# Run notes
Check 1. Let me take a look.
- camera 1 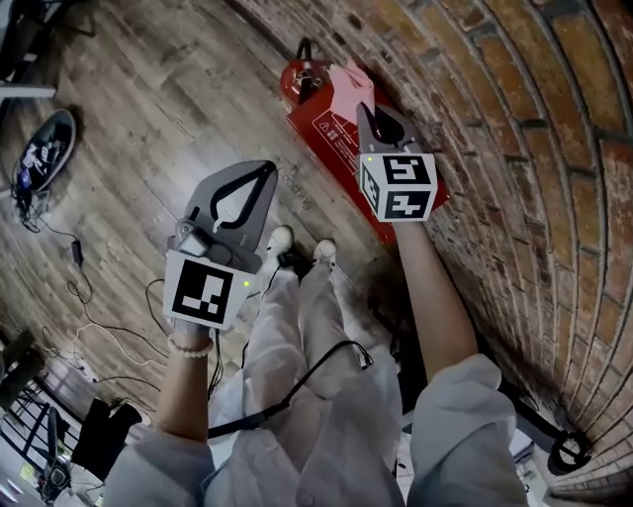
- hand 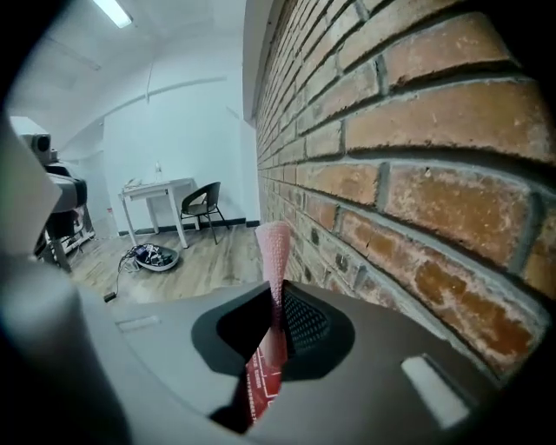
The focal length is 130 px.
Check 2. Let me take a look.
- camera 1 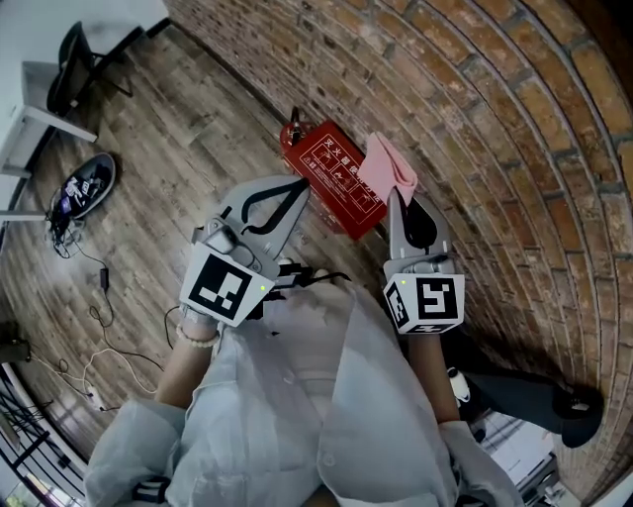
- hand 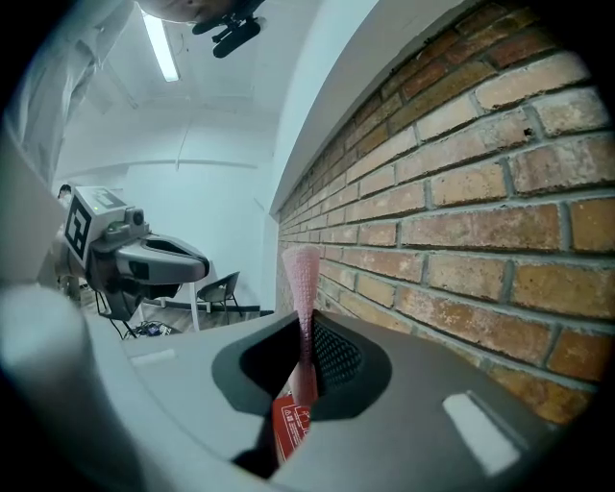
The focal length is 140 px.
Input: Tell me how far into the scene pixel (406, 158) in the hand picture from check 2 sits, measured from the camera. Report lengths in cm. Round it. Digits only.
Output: 22
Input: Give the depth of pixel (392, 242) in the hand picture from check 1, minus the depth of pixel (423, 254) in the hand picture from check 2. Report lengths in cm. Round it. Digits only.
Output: -9
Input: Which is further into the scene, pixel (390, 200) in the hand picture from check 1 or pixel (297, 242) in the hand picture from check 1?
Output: pixel (297, 242) in the hand picture from check 1
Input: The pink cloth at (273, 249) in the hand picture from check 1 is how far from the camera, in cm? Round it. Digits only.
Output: 10
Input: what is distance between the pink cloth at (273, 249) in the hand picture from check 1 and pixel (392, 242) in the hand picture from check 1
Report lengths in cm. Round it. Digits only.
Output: 11
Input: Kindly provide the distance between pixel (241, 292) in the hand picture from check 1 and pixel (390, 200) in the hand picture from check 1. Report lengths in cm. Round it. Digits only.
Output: 15
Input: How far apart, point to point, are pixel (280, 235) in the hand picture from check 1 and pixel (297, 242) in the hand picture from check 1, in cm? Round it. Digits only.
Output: 28
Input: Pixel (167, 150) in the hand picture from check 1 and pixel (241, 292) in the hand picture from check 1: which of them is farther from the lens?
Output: pixel (167, 150) in the hand picture from check 1
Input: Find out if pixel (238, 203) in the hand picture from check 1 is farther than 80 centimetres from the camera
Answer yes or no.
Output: Yes
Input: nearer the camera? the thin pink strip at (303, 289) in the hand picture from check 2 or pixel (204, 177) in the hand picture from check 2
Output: thin pink strip at (303, 289) in the hand picture from check 2
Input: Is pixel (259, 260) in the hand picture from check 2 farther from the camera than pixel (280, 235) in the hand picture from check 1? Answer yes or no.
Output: Yes
